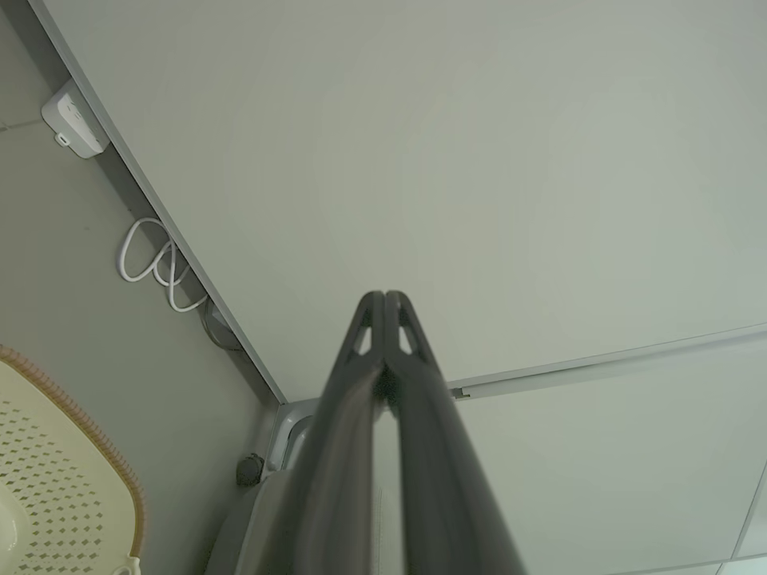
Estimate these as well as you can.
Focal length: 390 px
Ignore everything else; how wide is the white power adapter?
Answer: 6.2 cm
How far back from the lens is the white power adapter?
Answer: 57.5 cm
